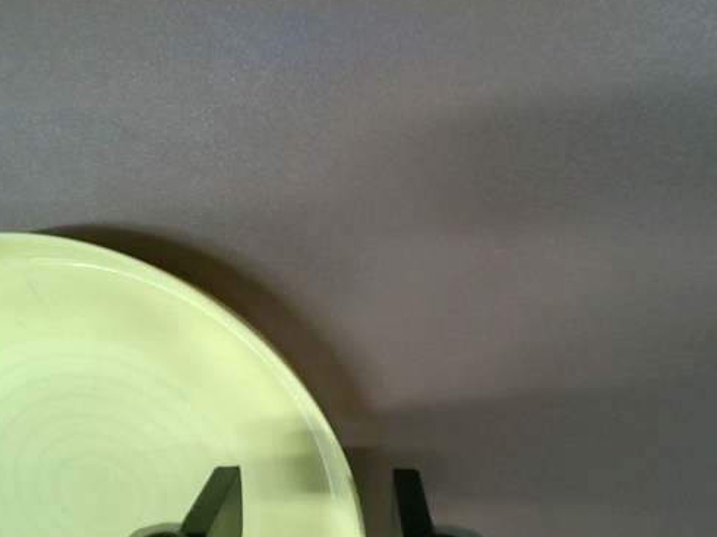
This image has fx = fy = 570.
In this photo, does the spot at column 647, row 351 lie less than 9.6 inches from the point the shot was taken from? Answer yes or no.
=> yes
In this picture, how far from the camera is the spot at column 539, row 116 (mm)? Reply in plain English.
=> Seen from the camera, the spot at column 539, row 116 lies at a depth of 141 millimetres.
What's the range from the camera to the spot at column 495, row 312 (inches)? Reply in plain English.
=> The range from the camera to the spot at column 495, row 312 is 6.0 inches.
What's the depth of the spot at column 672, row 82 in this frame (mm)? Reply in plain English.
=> The spot at column 672, row 82 lies at roughly 136 millimetres from the camera.
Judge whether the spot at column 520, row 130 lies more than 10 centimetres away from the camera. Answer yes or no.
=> yes
